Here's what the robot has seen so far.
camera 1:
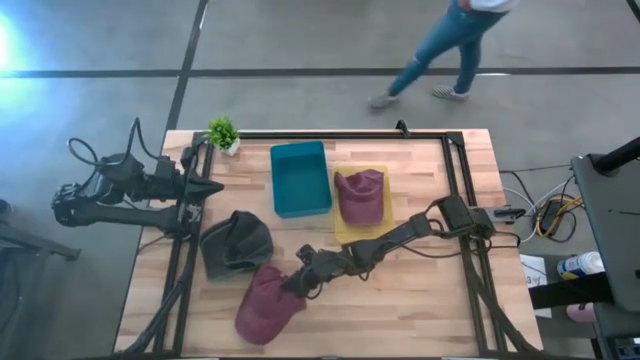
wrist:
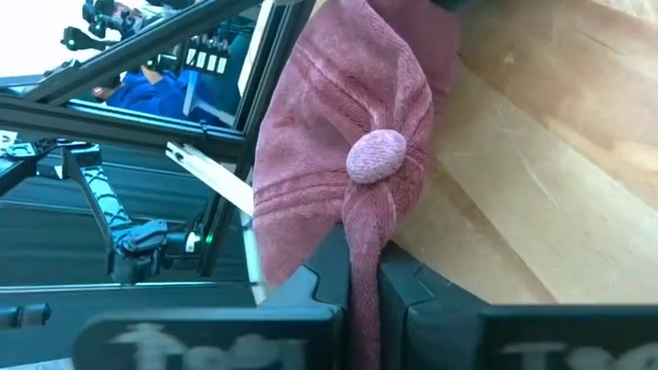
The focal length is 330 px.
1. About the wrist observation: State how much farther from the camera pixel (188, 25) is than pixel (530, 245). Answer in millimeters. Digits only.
182
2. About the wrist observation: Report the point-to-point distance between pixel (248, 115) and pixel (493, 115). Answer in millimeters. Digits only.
350
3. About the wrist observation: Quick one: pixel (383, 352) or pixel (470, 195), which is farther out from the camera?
pixel (470, 195)
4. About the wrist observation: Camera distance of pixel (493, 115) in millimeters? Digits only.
152
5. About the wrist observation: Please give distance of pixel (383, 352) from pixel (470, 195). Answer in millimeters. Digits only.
102
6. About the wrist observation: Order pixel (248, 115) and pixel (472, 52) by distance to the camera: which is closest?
pixel (472, 52)
